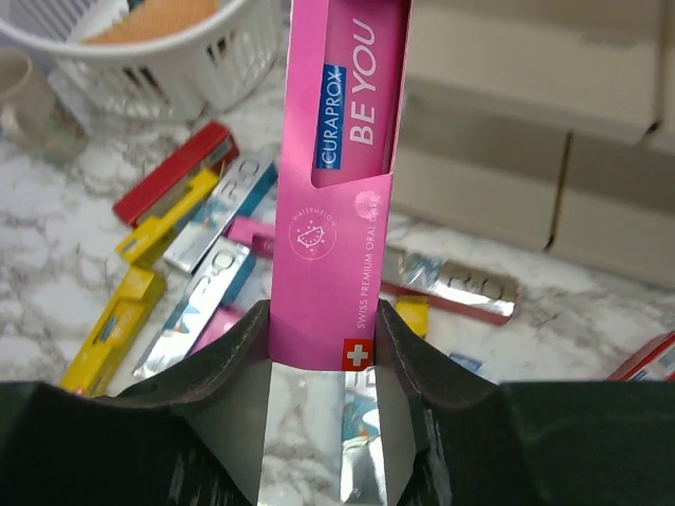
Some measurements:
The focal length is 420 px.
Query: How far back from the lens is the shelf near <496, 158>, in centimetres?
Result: 55.6 cm.
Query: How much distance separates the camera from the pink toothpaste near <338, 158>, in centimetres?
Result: 12.9 cm.
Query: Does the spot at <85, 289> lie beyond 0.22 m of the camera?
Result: Yep.
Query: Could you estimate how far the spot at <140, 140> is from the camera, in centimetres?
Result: 64.1 cm.
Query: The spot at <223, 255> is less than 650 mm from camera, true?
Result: Yep.
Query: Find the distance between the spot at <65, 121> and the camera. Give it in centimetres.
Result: 59.2 cm.
